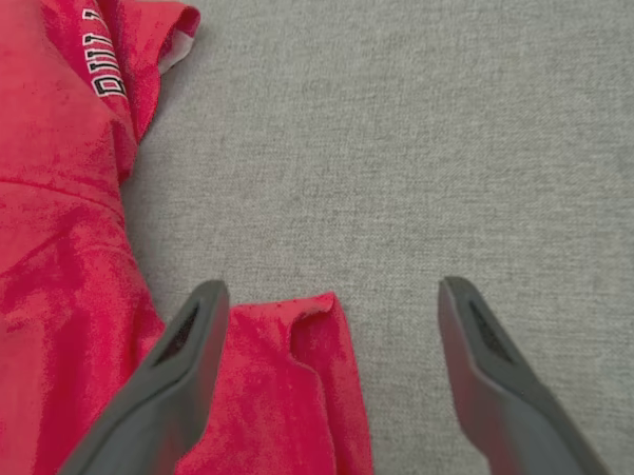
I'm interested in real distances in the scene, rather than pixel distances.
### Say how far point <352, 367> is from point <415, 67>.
0.109 metres

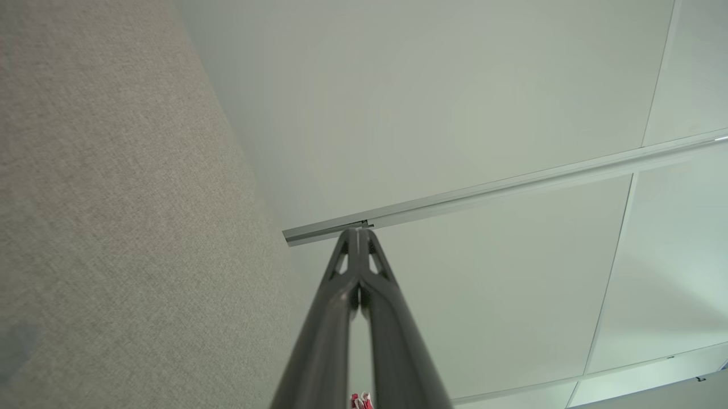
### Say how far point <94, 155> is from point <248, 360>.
0.213 metres

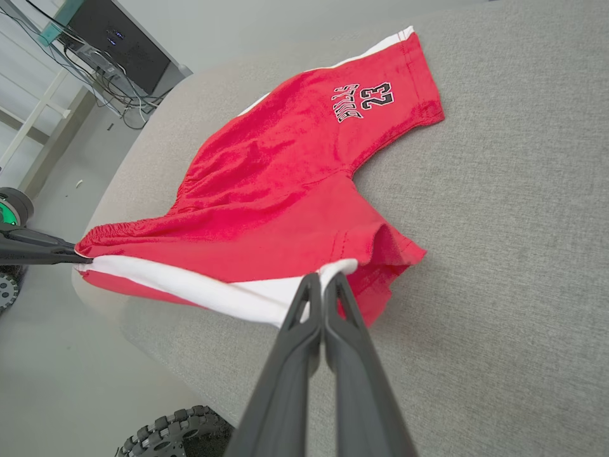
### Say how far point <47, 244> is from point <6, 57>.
2.389 metres

